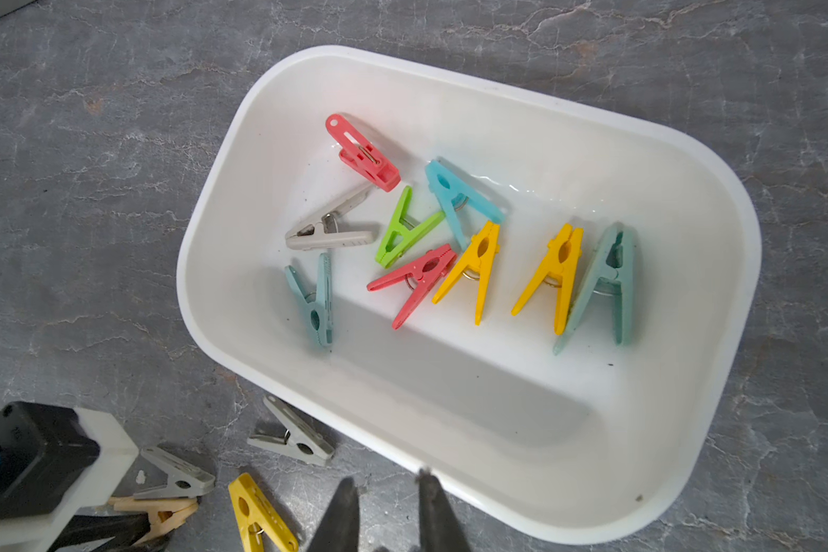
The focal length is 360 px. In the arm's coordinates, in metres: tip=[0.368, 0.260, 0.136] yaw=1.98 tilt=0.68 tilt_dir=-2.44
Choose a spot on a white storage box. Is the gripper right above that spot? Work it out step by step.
White storage box: at (217, 210)
Going straight down, the gripper lands at: (414, 454)
Offset right in the image ≈ -0.105 m
Offset up in the image ≈ 0.111 m
Image right, in the arm's axes = (cos(yaw), sin(yaw)) = (cos(1.98), sin(1.98)) = (-0.398, 0.917)
Image up, in the arm's axes = (-sin(yaw), cos(yaw)) = (-0.917, -0.398)
Move = offset right × image right + offset up × image up = -0.105 × (-0.398, 0.917) + 0.111 × (-0.917, -0.398) = (-0.060, -0.140) m
New position = tip + move = (0.368, 0.260) + (-0.060, -0.140) = (0.308, 0.120) m
Distance to move = √((-0.060)² + (-0.140)²) = 0.152 m
Lined up (within 0.02 m)? 0.152 ≥ 0.02, so no
